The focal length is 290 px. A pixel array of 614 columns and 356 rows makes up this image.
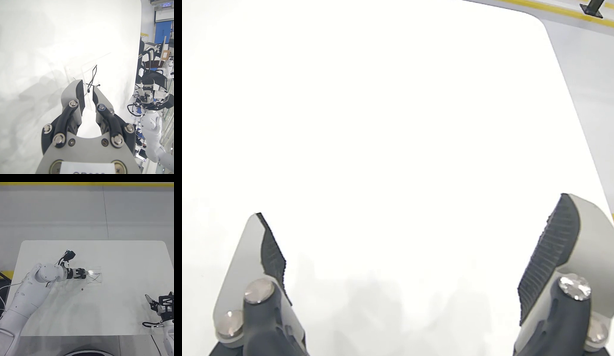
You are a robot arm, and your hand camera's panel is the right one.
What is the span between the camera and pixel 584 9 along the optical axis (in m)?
1.849

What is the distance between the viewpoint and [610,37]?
5.835 feet

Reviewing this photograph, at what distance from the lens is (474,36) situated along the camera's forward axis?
1.183 feet

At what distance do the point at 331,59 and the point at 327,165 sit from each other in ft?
0.445

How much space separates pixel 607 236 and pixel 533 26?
416 mm

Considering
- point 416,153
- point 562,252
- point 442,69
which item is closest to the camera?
point 562,252

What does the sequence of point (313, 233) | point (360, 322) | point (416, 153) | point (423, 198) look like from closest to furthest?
point (360, 322), point (313, 233), point (423, 198), point (416, 153)

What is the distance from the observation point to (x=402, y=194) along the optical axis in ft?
0.732

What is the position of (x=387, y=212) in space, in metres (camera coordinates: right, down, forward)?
(-0.010, 0.027, 0.213)

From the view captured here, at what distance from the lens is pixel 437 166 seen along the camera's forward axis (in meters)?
0.241

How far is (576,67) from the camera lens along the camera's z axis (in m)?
1.526

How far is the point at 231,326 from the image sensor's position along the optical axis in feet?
0.262

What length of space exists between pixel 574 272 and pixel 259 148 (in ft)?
0.759

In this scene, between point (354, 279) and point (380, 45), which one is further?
point (380, 45)

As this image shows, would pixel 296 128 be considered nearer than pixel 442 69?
Yes

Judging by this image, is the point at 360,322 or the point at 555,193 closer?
the point at 360,322

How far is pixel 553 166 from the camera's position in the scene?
25.3cm

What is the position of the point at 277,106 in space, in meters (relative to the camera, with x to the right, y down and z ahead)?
(-0.109, -0.062, 0.262)

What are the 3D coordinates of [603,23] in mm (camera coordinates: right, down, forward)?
(1411, -1067, 1852)

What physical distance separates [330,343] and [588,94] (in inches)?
66.00

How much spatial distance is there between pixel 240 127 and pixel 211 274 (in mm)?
120

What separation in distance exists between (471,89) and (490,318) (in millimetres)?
220

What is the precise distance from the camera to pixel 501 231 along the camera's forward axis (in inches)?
8.36
